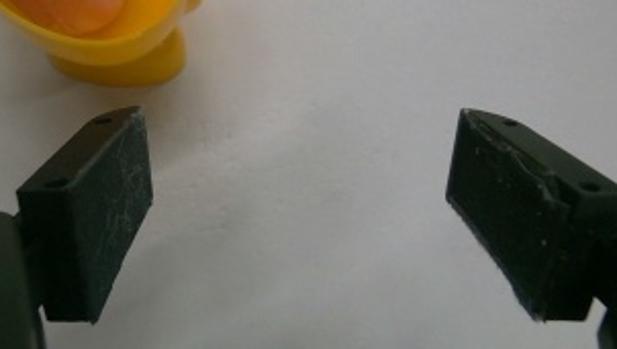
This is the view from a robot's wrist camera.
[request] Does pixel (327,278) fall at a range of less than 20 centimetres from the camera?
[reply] Yes
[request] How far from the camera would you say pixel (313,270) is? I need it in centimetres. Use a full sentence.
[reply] Pixel (313,270) lies at roughly 14.8 centimetres from the camera.
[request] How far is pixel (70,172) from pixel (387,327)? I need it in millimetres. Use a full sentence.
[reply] As the crow flies, pixel (70,172) to pixel (387,327) is 111 millimetres.
